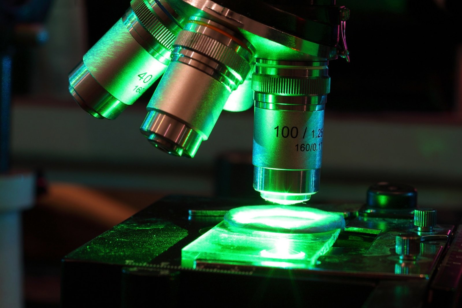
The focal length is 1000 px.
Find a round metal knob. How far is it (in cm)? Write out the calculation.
Location: (391, 196)
Edges: (367, 195), (417, 197)
Size in pixels = sqrt((417 - 367)^2 + (197 - 195)^2) = 50 px
Physical size: about 1.9 cm
Depth = focal length * physical size / size in pixels = 1000 * 1.9 / 50 = 38.0 cm
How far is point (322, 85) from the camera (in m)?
0.32
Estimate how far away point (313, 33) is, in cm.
30.5
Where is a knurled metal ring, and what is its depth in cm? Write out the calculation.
Location: (290, 84)
Edges: (251, 83), (329, 86)
Size in pixels = sqrt((329 - 251)^2 + (86 - 83)^2) = 78 px
Physical size: about 2.4 cm
Depth = focal length * physical size / size in pixels = 1000 * 2.4 / 78 = 30.8 cm
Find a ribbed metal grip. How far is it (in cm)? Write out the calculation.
Location: (217, 50)
Edges: (178, 34), (250, 66)
Size in pixels = sqrt((250 - 178)^2 + (66 - 34)^2) = 79 px
Physical size: about 2.3 cm
Depth = focal length * physical size / size in pixels = 1000 * 2.3 / 79 = 29.1 cm
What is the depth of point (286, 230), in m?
0.33
